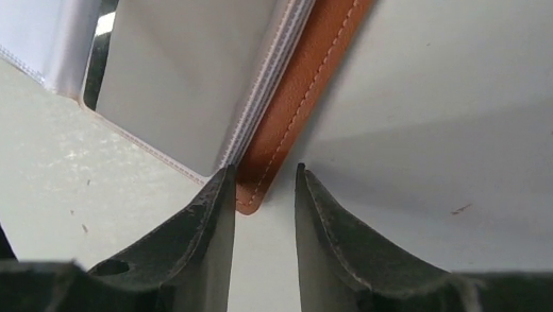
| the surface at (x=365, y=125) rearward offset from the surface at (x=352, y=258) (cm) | 5.8 |
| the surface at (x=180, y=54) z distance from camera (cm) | 13.6 |
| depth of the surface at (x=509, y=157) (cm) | 12.7 |
